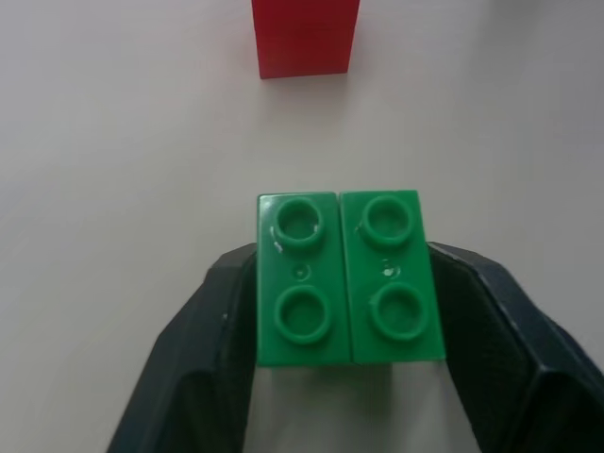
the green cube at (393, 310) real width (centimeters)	1.7
